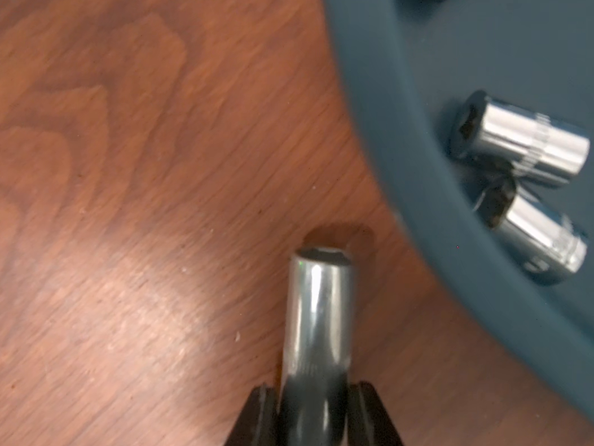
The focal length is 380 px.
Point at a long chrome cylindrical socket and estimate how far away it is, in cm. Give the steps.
Pixel: (323, 276)
Edges: (283, 357), (349, 362)
Span in pixels = sqrt((349 - 283)**2 + (362 - 357)**2) = 66 px
Real span ~ 1.5 cm
Depth = focal length * real span / span in pixels = 380 * 1.5 / 66 = 8.6 cm
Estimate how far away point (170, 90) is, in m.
0.095
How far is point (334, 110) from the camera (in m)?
0.098
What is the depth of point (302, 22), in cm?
9.6
